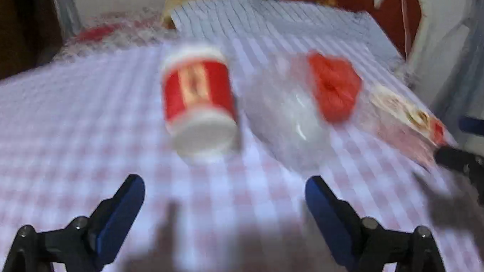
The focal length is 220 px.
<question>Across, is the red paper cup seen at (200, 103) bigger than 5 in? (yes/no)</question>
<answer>No.</answer>
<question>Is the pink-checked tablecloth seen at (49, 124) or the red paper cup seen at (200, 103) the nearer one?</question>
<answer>Looking at the pink-checked tablecloth seen at (49, 124) and the red paper cup seen at (200, 103), what sits nearer the lens is the red paper cup.</answer>
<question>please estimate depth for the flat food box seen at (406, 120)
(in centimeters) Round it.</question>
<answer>Looking through the camera, the flat food box seen at (406, 120) is about 16 cm away.</answer>
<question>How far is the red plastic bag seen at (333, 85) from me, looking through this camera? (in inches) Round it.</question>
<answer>The red plastic bag seen at (333, 85) appears at a camera distance of 8 in.</answer>
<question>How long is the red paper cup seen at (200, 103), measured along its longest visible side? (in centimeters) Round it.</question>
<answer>End to end, the red paper cup seen at (200, 103) spans about 9 cm.</answer>
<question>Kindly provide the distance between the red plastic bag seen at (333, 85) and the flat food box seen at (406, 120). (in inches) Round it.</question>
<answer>distance from the red plastic bag seen at (333, 85) to the flat food box seen at (406, 120) is roughly 4 in</answer>
